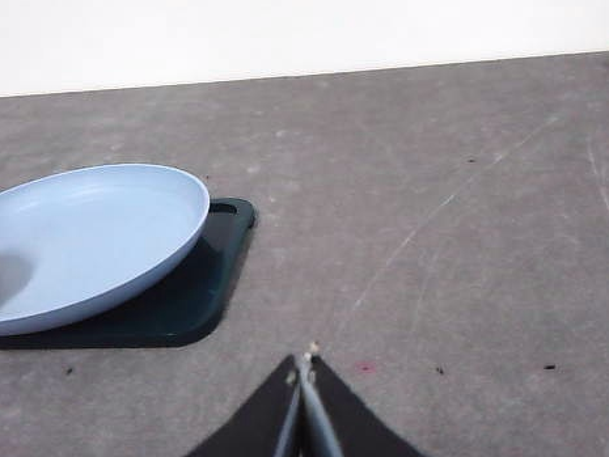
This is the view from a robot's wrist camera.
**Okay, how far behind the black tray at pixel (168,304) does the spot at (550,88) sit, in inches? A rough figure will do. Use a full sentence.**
The difference in camera distance, the spot at (550,88) minus the black tray at pixel (168,304), is 11 inches.

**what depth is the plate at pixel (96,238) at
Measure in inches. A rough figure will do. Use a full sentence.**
Relative to the camera, the plate at pixel (96,238) sits at a depth of 17 inches.

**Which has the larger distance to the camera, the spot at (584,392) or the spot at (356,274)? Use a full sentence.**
As for the spot at (584,392) and the spot at (356,274), the farther away is the spot at (356,274).

